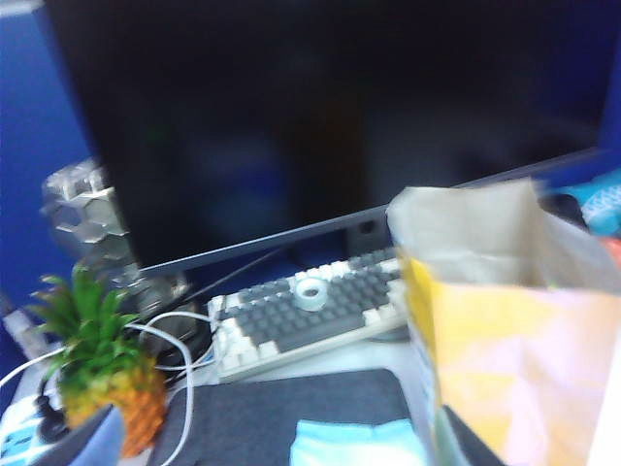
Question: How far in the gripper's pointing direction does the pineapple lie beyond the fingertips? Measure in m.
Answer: 0.256

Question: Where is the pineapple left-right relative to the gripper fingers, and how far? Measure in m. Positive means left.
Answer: 0.207

